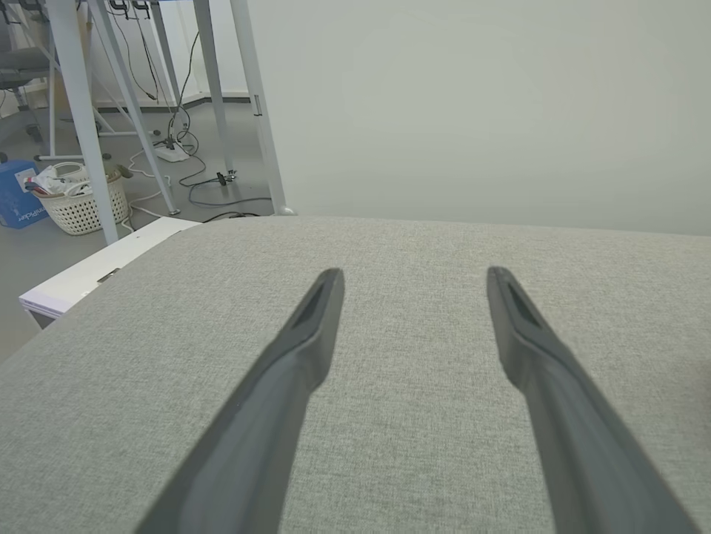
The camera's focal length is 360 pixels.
Q1. Identify the one closer to the camera: the surface at (620, 242) or the surface at (403, 414). Format: JSON
A1. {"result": "surface at (403, 414)"}

Q2. Give me the depth of the surface at (669, 40). Measure in centimeters. Format: JSON
A2. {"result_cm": 41.0}

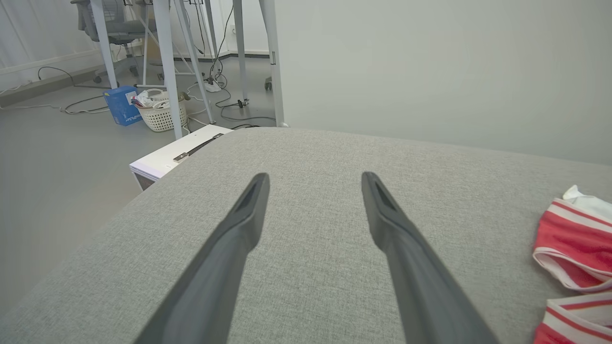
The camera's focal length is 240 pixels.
Q3. Identify the one closer to the camera: the surface at (148, 48) or the surface at (113, 170). Format: JSON
A3. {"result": "surface at (113, 170)"}

Q4. Give me the depth of the surface at (256, 112). Measure in centimeters. Format: JSON
A4. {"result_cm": 148.1}

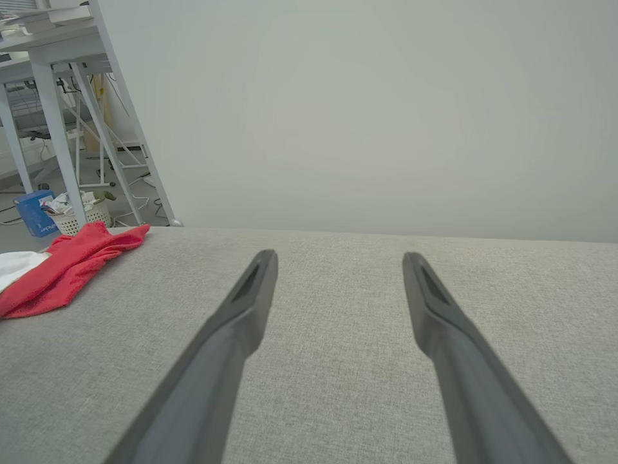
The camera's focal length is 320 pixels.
Q5. Identify the one closer to the camera: the surface at (65, 180) or the surface at (103, 338). Format: JSON
A5. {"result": "surface at (103, 338)"}

Q6. Give me the depth of the surface at (434, 62). Measure in centimeters. Format: JSON
A6. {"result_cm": 50.2}

